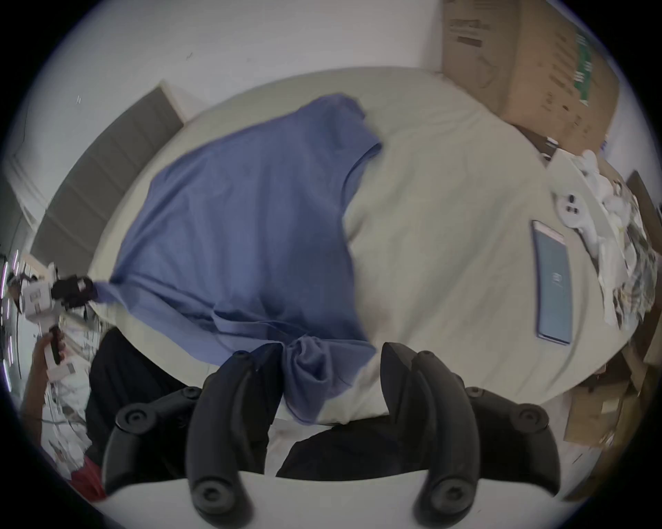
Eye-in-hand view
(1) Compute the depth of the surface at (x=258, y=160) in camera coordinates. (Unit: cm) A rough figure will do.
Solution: 27cm
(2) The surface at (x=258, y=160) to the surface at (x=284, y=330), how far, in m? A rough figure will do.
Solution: 0.26m
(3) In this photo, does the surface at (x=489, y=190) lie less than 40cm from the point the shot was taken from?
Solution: yes
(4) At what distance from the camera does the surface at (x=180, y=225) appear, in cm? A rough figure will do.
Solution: 26cm
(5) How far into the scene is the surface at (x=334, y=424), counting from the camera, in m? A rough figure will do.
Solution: 0.13m
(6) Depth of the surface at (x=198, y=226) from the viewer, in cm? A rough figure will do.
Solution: 25cm
